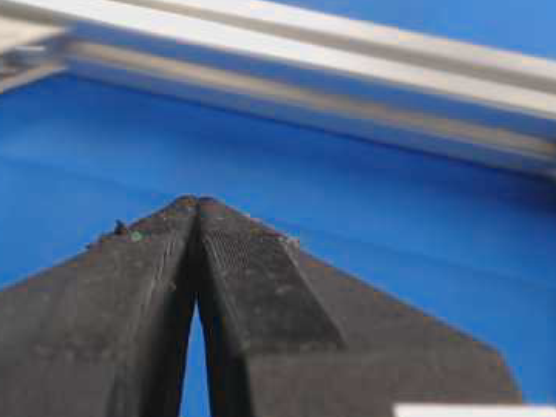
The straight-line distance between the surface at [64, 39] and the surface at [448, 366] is 28.5 cm.
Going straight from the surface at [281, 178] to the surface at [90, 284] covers 23.4 cm.
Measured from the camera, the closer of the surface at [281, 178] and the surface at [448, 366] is the surface at [448, 366].
